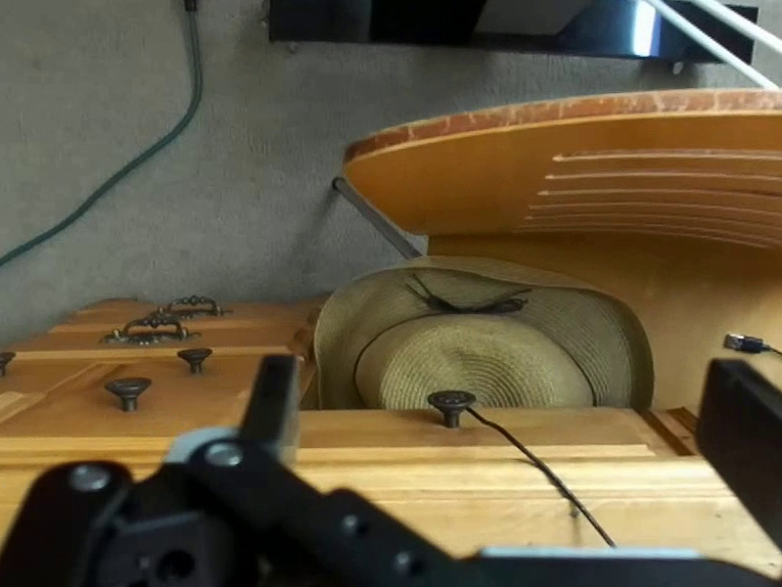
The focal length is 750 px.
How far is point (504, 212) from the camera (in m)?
0.51
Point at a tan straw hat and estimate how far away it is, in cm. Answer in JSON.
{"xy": [493, 328], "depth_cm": 63.4}
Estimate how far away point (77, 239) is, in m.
1.15
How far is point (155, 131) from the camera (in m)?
1.12
